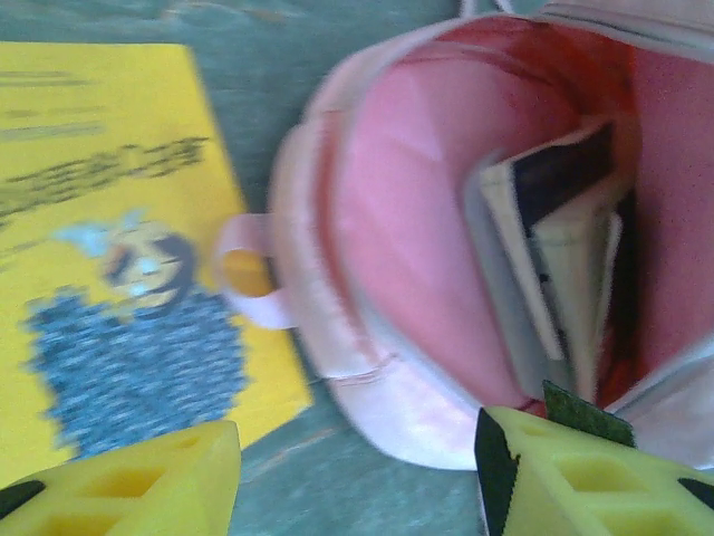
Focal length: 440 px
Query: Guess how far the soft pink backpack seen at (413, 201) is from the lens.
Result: Around 299 mm.
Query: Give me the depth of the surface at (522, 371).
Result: Around 327 mm.
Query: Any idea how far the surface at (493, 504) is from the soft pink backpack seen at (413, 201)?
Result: Around 234 mm.
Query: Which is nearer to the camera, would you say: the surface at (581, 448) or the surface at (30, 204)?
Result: The surface at (581, 448).
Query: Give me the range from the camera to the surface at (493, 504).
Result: Around 83 mm.
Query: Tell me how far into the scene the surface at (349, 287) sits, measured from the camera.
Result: Around 211 mm.
